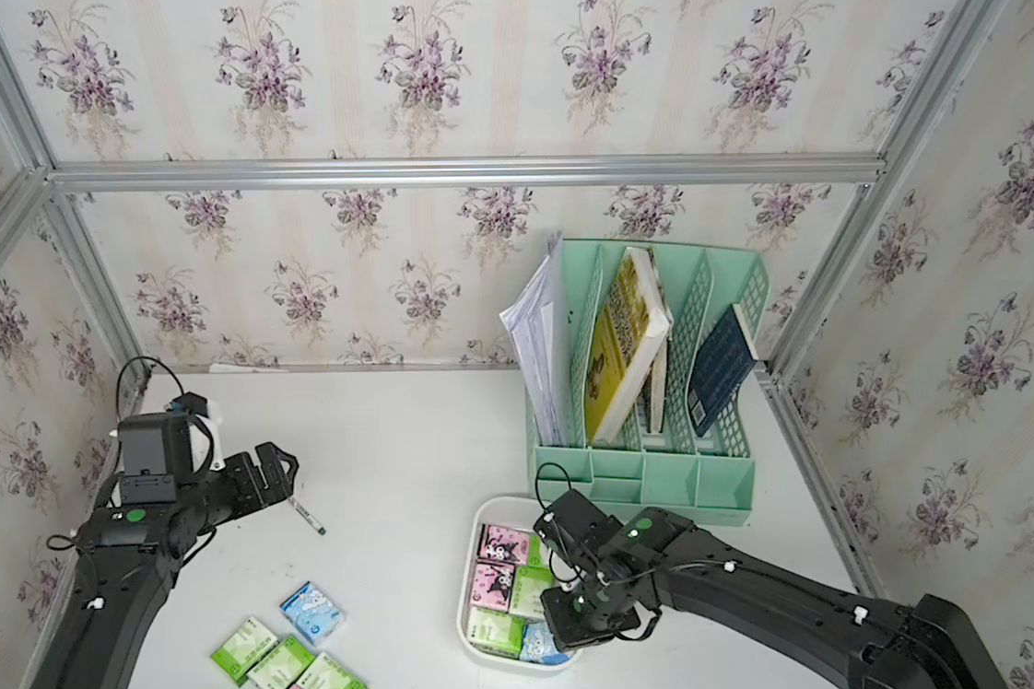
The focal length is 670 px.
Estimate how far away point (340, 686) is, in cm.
83.7
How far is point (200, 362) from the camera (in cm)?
125.5
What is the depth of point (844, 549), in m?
1.02
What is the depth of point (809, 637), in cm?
48.5
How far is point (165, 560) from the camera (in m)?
0.56
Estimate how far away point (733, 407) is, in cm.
107.7
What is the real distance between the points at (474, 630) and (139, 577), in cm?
47.5
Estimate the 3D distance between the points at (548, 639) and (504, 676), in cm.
14.2
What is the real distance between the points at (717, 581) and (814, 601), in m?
0.07
